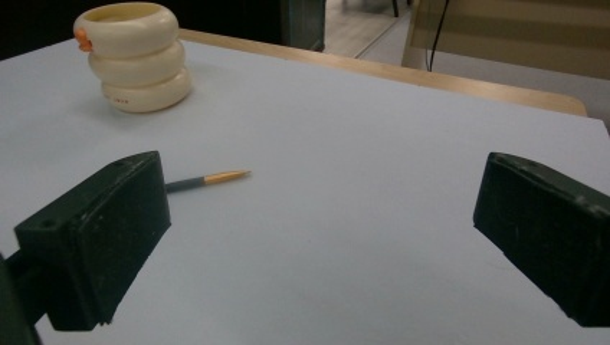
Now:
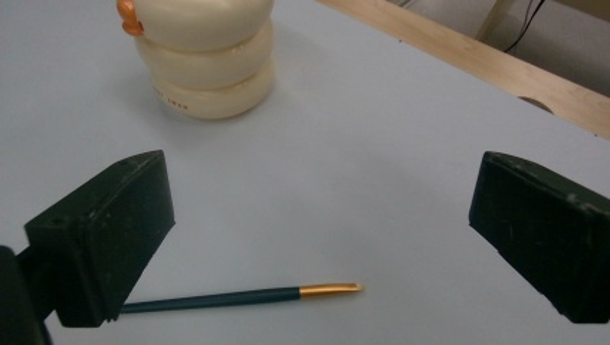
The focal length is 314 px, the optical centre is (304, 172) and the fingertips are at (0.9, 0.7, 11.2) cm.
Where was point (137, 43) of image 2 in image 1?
[89, 60]
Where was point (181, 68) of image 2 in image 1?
[120, 70]
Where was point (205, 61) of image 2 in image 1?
[135, 64]
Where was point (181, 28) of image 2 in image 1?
[116, 40]
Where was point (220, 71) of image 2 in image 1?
[146, 70]
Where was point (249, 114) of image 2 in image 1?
[175, 107]
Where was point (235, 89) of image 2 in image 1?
[160, 86]
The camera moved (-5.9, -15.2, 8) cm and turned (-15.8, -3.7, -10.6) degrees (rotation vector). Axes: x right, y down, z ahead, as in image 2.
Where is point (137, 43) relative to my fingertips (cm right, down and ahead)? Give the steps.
Same point in image 1: (89, 60)
Lens distortion: small
With the camera's turn undone = (89, 60) rotated by (15.8, 3.7, 10.6) degrees = (120, -87)
Disparity in y = -87 - 43 = -130 px
Pixels from centre = -87 - 172 = -259 px
Depth = (focal length × move down - pixels from centre × move ahead) / disparity = (314 × (-15.2) - (-259) × 8) / (-130) = (-4772.8 - (-2072)) / (-130) = -2700.8 / (-130) = 20.8 cm
Right of the camera = (x - centre x) × depth / focal length = (137 - 304) × 20.8 / 314 = -11.1 cm
Down from the camera = (y - centre y) × depth / focal length = (43 - 172) × 20.8 / 314 = -8.5 cm
From the fingertips = (right, down, depth) - fingertips = (-11.1, -8.5, 20.8) - (0.9, 0.7, 11.2) = (-12.0, -9.2, 9.6) cm
Between the fingers? no
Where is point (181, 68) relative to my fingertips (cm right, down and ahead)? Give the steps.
Same point in image 1: (120, 70)
Lens distortion: small
With the camera's turn undone = (120, 70) rotated by (15.8, 3.7, 10.6) degrees = (153, -68)
Disparity in y = -68 - 68 = -136 px
Pixels from centre = -68 - 172 = -240 px
Depth = (focal length × move down - pixels from centre × move ahead) / disparity = (314 × (-15.2) - (-240) × 8) / (-136) = (-4772.8 - (-1920)) / (-136) = -2852.8 / (-136) = 21.0 cm
Right of the camera = (x - centre x) × depth / focal length = (181 - 304) × 21.0 / 314 = -8.2 cm
Down from the camera = (y - centre y) × depth / focal length = (68 - 172) × 21.0 / 314 = -7.0 cm
From the fingertips = (right, down, depth) - fingertips = (-8.2, -7.0, 21.0) - (0.9, 0.7, 11.2) = (-9.1, -7.7, 9.8) cm
Between the fingers? no
